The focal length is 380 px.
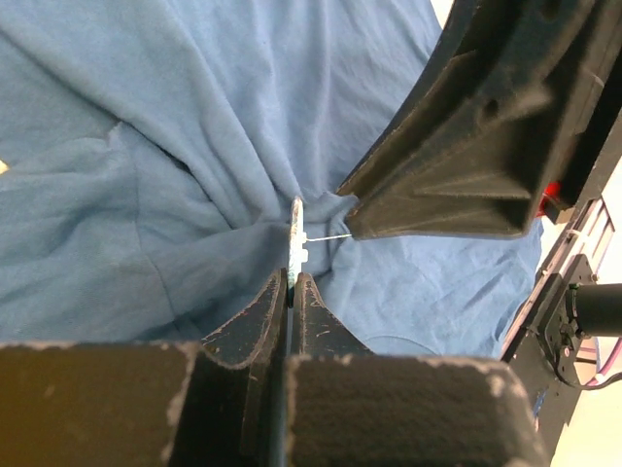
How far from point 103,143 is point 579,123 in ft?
0.65

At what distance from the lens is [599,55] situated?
0.362 ft

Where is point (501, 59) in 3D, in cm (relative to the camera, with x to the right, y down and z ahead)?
(6.6, -6.0, 12.9)

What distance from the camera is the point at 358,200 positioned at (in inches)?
7.24

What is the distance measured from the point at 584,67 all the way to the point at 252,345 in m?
0.12

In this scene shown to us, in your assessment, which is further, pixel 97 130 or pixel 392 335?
pixel 392 335

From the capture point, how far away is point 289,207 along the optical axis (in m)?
0.22

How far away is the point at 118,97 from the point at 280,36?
13.0cm

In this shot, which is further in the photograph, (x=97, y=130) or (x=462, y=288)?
(x=462, y=288)

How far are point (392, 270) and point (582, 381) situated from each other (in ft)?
1.21

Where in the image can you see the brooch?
(296, 238)

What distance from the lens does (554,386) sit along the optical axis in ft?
1.37

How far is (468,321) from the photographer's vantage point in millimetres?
325

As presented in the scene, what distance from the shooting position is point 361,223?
168mm

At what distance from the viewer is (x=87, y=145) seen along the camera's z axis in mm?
175

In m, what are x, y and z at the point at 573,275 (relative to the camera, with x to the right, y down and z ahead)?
(0.347, 0.052, 0.494)

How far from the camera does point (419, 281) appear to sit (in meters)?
0.30

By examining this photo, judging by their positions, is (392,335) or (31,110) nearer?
(31,110)
